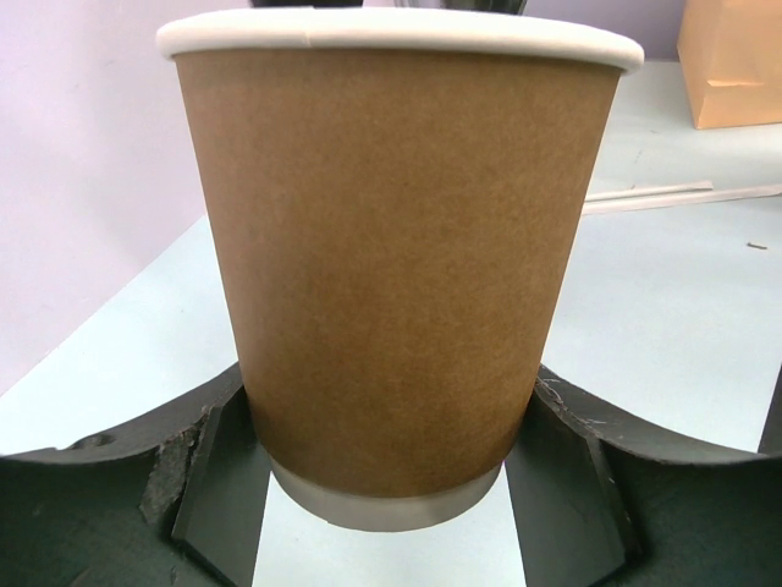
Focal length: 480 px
How far does the camera sit from the cup located at 391,257?
Answer:
6.9 centimetres.
